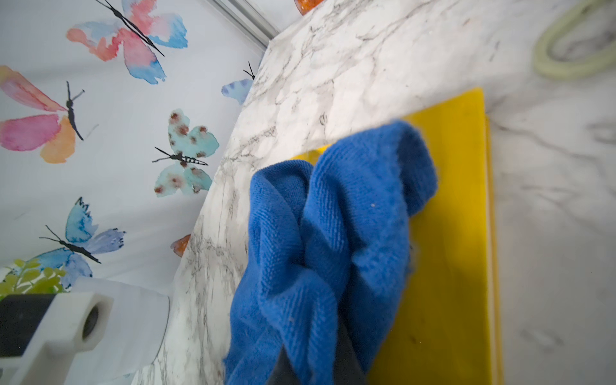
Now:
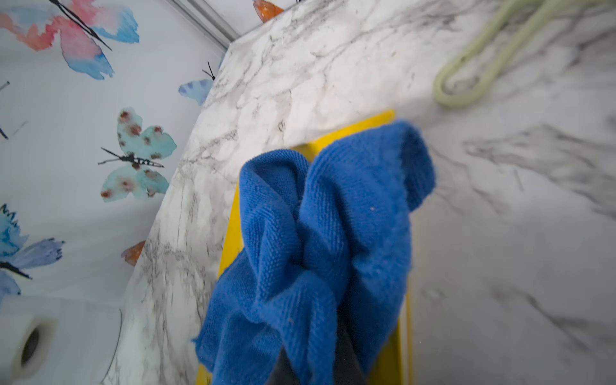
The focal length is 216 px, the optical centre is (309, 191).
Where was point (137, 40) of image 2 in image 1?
[185, 45]
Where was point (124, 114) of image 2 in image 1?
[174, 115]
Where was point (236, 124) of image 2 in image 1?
[275, 121]
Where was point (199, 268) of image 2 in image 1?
[237, 266]
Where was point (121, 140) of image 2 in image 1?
[171, 139]
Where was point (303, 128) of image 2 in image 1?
[348, 120]
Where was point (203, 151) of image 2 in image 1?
[243, 149]
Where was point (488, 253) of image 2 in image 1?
out of view
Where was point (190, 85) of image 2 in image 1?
[231, 85]
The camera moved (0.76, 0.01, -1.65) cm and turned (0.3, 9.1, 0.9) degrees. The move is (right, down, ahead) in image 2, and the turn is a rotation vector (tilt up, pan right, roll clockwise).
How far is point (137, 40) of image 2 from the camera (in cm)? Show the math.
Match in image 1: (185, 45)
Lens distortion: small, but non-square pixels can throw off triangulation
Estimated depth ≈ 35.6 cm
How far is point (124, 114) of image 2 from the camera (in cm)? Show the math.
Match in image 1: (174, 115)
Lens distortion: small
With the camera's turn undone = (174, 115) rotated by (-0.3, -9.1, -0.9) degrees = (119, 109)
Disparity in x = 119 - 124 = -5 px, too small to triangulate
Estimated depth ≈ 36.5 cm
